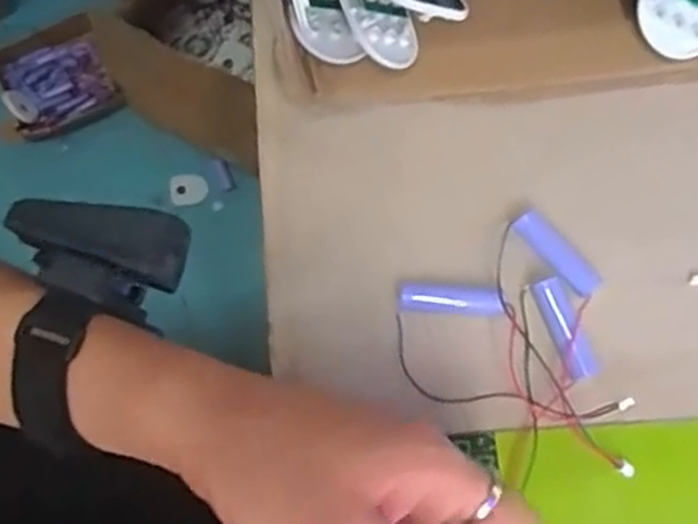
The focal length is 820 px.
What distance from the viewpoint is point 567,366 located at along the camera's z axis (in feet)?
1.30

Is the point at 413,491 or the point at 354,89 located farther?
the point at 354,89

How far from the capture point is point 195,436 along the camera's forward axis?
0.28 metres

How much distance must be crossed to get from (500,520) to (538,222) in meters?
0.16

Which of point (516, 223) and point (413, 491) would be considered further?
point (516, 223)

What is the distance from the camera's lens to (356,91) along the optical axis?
0.42 meters

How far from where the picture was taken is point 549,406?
1.301ft

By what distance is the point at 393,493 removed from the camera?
27.6 centimetres

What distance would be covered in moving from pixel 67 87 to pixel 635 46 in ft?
3.21

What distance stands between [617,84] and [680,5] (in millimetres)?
46

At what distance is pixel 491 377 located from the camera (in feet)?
1.31

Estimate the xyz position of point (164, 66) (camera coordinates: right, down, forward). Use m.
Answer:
(-0.288, -0.304, 1.247)

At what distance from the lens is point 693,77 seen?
1.412ft

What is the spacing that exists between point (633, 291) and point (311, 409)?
0.664ft

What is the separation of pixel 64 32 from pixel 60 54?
0.114 ft

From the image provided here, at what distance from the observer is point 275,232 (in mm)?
418

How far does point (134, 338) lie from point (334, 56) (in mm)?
189

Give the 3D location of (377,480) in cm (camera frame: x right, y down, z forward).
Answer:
(0.9, 7.1, 27.2)

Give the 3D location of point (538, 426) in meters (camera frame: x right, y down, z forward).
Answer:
(0.088, 0.077, 0.396)

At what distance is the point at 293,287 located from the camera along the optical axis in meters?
0.42

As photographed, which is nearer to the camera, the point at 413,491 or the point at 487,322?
the point at 413,491
